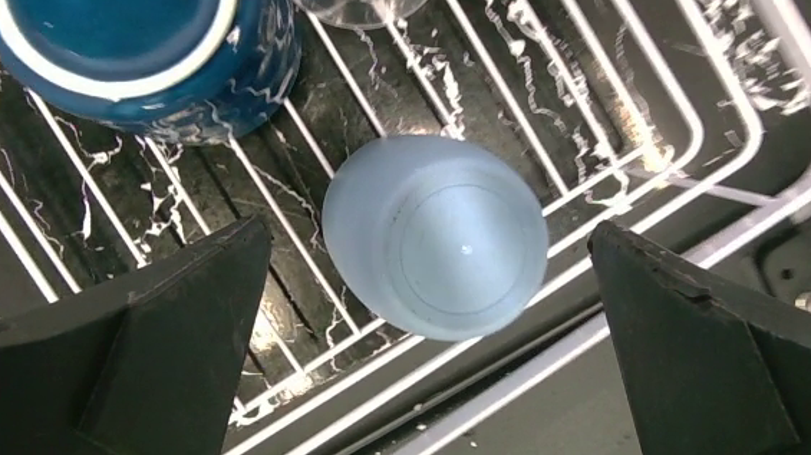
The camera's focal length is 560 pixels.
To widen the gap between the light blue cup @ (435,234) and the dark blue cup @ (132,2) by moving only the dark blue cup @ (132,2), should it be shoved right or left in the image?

left

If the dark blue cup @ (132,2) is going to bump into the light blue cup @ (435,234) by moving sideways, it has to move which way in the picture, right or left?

right

